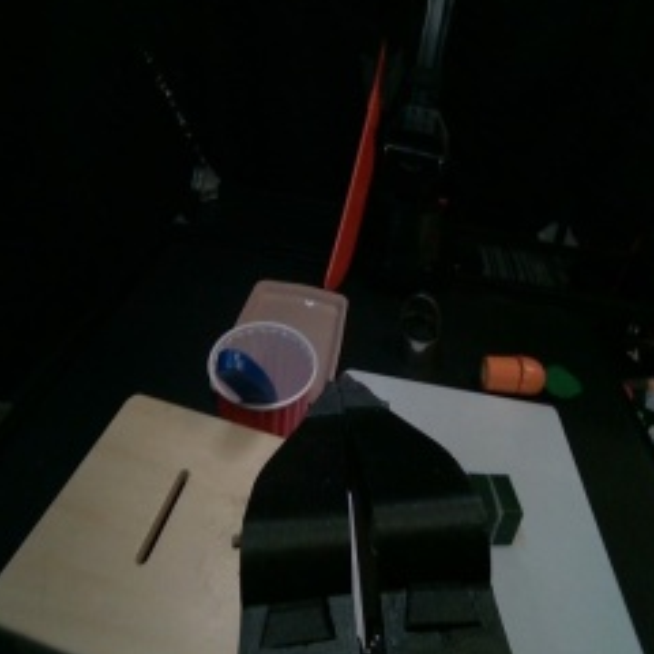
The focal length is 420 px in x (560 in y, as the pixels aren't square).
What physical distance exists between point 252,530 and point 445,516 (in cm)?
3.4

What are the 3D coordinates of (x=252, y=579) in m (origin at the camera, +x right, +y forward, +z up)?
(-0.013, 0.072, -0.033)

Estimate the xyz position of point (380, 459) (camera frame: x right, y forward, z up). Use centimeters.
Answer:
(1.2, 9.7, -2.3)

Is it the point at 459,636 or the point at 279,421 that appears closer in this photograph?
the point at 459,636

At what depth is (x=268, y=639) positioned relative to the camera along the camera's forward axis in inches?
2.64

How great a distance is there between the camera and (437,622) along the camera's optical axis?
67mm

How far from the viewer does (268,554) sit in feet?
0.241

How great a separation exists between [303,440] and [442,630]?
0.050 meters

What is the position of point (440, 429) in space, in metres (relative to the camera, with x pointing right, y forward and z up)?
(0.124, 0.458, -0.084)

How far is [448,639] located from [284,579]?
2.8cm

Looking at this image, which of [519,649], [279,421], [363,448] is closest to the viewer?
[519,649]

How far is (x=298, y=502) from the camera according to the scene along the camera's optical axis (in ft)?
0.255

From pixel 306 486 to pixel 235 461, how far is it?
0.776ft

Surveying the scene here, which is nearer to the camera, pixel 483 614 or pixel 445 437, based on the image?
pixel 483 614

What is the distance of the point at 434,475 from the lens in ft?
0.283

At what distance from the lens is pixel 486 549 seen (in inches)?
2.81

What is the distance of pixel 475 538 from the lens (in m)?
0.071

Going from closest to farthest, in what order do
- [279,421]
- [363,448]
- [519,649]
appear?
[519,649] → [363,448] → [279,421]

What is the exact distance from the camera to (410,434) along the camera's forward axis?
0.106 metres

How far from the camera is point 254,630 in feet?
0.225
